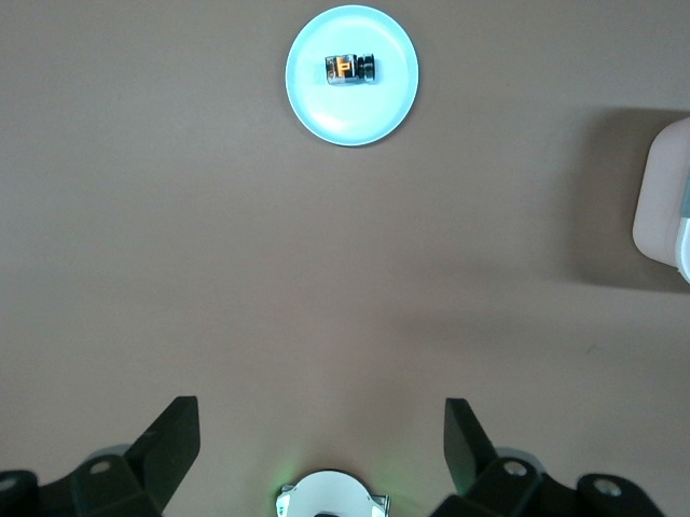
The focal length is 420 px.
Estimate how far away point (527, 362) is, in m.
0.66
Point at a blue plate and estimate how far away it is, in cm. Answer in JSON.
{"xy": [348, 113], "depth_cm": 60.0}
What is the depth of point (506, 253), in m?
0.63
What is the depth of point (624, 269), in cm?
62.6
